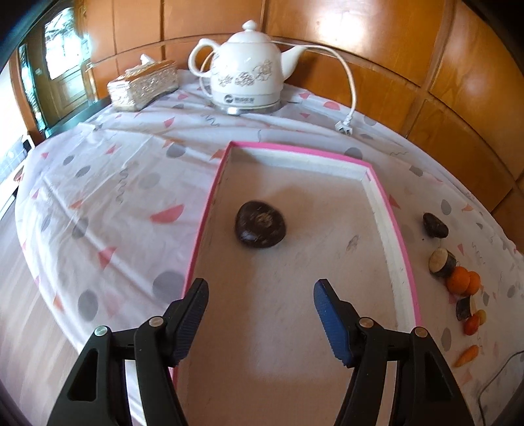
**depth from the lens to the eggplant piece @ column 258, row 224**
16.8 cm.

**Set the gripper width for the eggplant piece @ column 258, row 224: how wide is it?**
4.3 cm.

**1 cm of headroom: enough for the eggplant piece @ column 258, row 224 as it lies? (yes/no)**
No.

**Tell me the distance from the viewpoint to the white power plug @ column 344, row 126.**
30.9 cm.

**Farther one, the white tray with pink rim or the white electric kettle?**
The white electric kettle.

